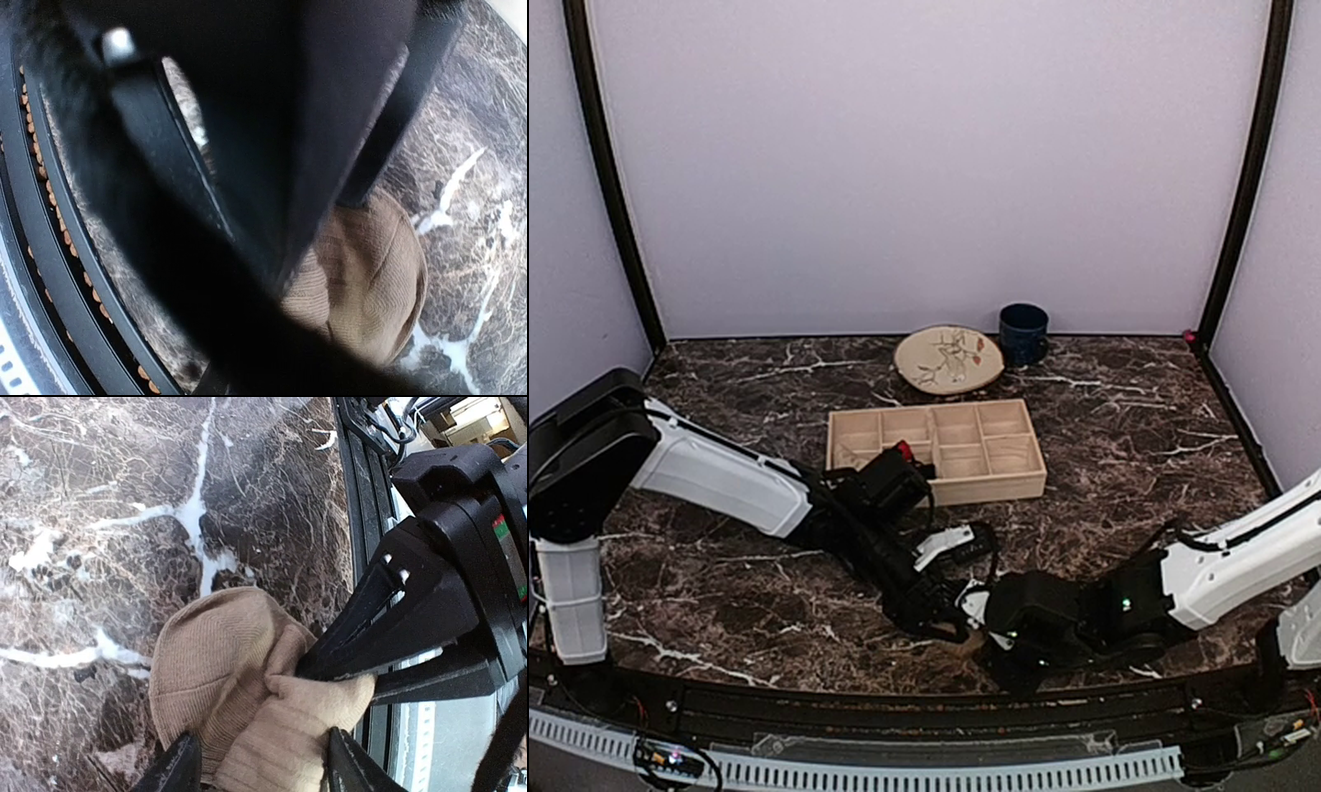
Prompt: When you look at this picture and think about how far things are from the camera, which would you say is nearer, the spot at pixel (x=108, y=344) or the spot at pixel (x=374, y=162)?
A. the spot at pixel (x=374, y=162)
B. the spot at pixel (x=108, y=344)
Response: A

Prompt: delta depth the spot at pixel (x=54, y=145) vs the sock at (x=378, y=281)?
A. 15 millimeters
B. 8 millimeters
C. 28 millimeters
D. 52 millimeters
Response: C

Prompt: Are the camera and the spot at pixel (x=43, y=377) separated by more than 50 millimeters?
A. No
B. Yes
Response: B

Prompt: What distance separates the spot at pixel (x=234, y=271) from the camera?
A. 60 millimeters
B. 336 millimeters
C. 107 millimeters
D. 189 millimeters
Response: C

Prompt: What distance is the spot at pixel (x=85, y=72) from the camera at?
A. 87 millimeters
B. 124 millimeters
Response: B

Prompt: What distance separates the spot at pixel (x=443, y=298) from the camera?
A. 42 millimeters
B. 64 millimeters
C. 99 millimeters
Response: C

